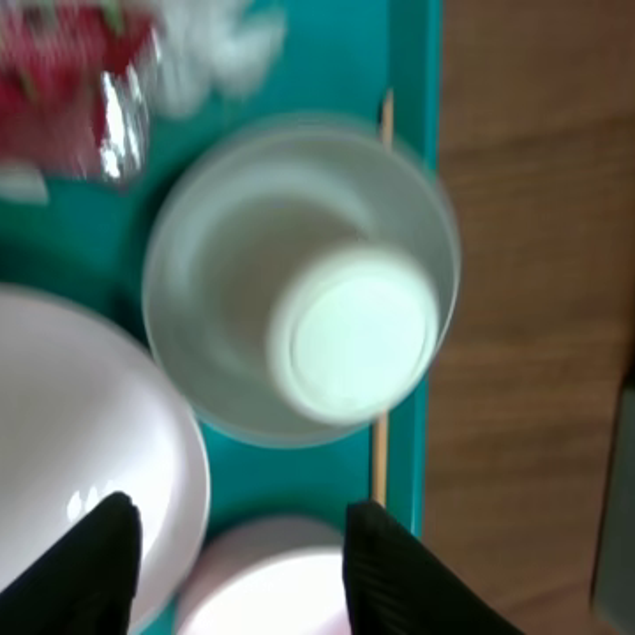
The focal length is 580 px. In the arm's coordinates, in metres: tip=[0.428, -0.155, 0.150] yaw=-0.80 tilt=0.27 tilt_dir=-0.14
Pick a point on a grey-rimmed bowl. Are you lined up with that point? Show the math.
Grey-rimmed bowl: at (207, 283)
Going straight down, the gripper lands at: (172, 325)
Offset right in the picture ≈ 0.013 m
Offset up in the picture ≈ 0.013 m
Picture right, in the arm's axes = (cos(yaw), sin(yaw)) = (cos(-0.80), sin(-0.80)) = (0.697, -0.717)
Picture up, in the arm's axes = (-sin(yaw), cos(yaw)) = (0.717, 0.697)
Move = offset right * picture right + offset up * picture up = 0.013 * (0.697, -0.717) + 0.013 * (0.717, 0.697) = (0.018, 0.000) m
Target = tip + move = (0.428, -0.155) + (0.018, 0.000) = (0.446, -0.155) m
Length of the move = sqrt(0.018^2 + 0.000^2) = 0.018 m
Lined up (within 0.02 m)? 0.018 < 0.02, so yes
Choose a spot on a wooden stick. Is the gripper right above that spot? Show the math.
Wooden stick: at (378, 450)
Going straight down, the gripper lands at: (172, 325)
Offset right in the picture ≈ 0.105 m
Offset up in the picture ≈ -0.086 m
Picture right, in the arm's axes = (cos(yaw), sin(yaw)) = (cos(-0.80), sin(-0.80)) = (0.697, -0.717)
Picture up, in the arm's axes = (-sin(yaw), cos(yaw)) = (0.717, 0.697)
Move = offset right * picture right + offset up * picture up = 0.105 * (0.697, -0.717) + (-0.086) * (0.717, 0.697) = (0.012, -0.135) m
Target = tip + move = (0.428, -0.155) + (0.012, -0.135) = (0.440, -0.290) m
Length of the move = sqrt(0.012^2 + (-0.135)^2) = 0.136 m
Lined up (within 0.02 m)? 0.136 >= 0.02, so no
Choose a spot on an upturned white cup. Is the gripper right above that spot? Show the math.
Upturned white cup: at (357, 336)
Going straight down, the gripper lands at: (172, 325)
Offset right in the picture ≈ 0.049 m
Offset up in the picture ≈ 0.006 m
Picture right, in the arm's axes = (cos(yaw), sin(yaw)) = (cos(-0.80), sin(-0.80)) = (0.697, -0.717)
Picture up, in the arm's axes = (-sin(yaw), cos(yaw)) = (0.717, 0.697)
Move = offset right * picture right + offset up * picture up = 0.049 * (0.697, -0.717) + 0.006 * (0.717, 0.697) = (0.038, -0.031) m
Target = tip + move = (0.428, -0.155) + (0.038, -0.031) = (0.466, -0.186) m
Length of the move = sqrt(0.038^2 + (-0.031)^2) = 0.049 m
Lined up (within 0.02 m)? 0.049 >= 0.02, so no
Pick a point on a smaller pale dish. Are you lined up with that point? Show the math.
Smaller pale dish: at (268, 591)
Going straight down, the gripper lands at: (172, 325)
Offset right in the picture ≈ 0.040 m
Offset up in the picture ≈ -0.128 m
Picture right, in the arm's axes = (cos(yaw), sin(yaw)) = (cos(-0.80), sin(-0.80)) = (0.697, -0.717)
Picture up, in the arm's axes = (-sin(yaw), cos(yaw)) = (0.717, 0.697)
Move = offset right * picture right + offset up * picture up = 0.040 * (0.697, -0.717) + (-0.128) * (0.717, 0.697) = (-0.064, -0.118) m
Target = tip + move = (0.428, -0.155) + (-0.064, -0.118) = (0.364, -0.273) m
Length of the move = sqrt((-0.064)^2 + (-0.118)^2) = 0.134 m
Lined up (within 0.02 m)? 0.134 >= 0.02, so no
